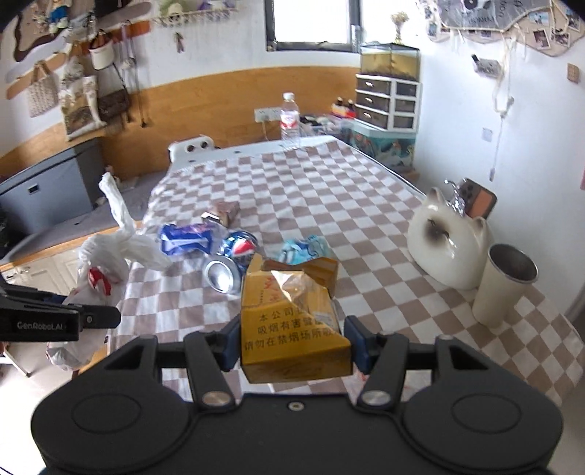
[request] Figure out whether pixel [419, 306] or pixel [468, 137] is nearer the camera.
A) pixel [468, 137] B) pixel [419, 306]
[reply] B)
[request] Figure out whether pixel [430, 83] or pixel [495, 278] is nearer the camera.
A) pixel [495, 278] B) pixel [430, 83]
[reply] A)
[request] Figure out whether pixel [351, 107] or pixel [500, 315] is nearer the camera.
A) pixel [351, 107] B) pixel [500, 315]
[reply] B)
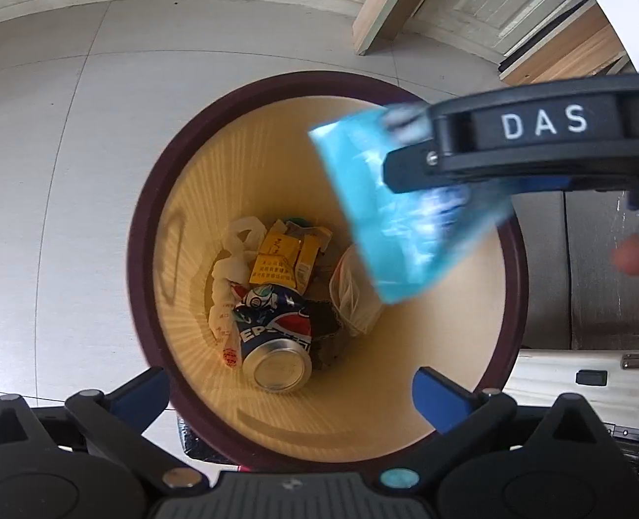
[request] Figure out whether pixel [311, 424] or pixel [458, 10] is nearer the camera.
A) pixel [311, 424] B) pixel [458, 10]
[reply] A)
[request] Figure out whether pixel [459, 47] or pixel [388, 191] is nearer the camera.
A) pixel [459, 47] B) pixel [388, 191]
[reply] B)
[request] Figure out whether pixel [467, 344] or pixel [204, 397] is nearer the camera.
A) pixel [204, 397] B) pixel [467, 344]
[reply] A)
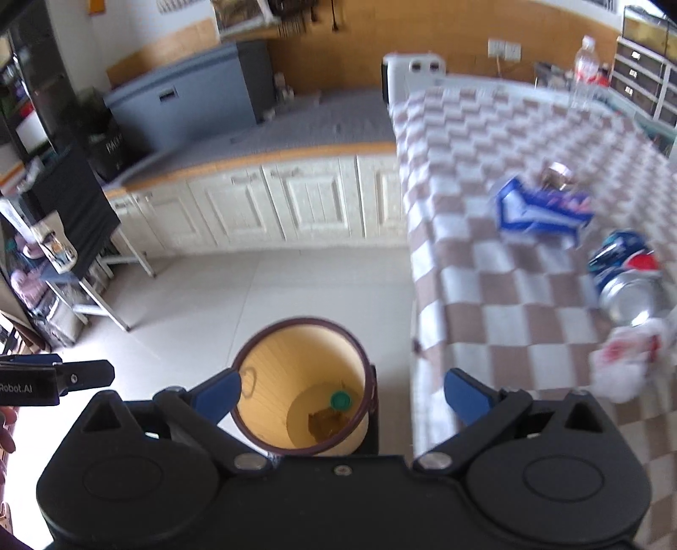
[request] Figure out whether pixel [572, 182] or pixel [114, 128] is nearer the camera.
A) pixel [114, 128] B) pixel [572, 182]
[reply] B)
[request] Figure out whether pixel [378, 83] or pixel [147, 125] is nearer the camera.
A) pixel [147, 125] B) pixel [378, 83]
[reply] A)
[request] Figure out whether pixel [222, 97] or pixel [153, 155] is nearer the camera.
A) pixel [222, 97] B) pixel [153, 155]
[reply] A)
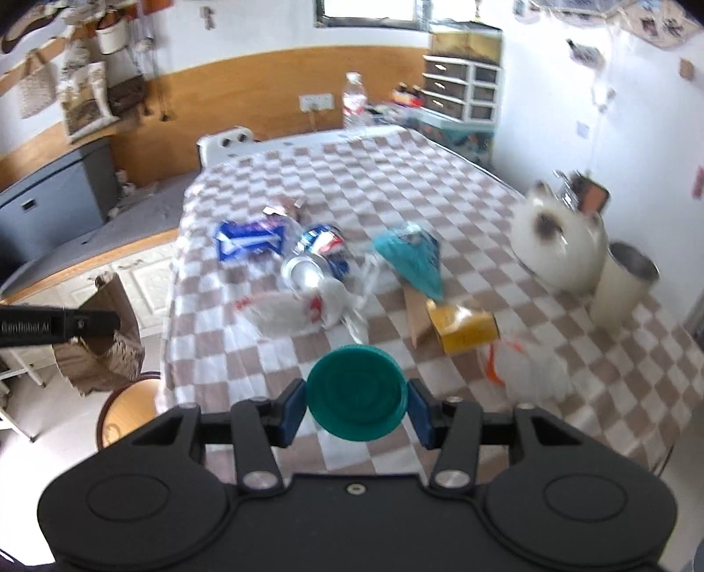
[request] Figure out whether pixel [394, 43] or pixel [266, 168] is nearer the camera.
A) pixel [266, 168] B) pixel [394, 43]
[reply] A)
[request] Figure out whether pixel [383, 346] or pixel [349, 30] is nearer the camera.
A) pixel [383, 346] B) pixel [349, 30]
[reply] A)
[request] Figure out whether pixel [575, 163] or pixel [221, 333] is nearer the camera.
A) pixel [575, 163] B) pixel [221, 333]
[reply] B)
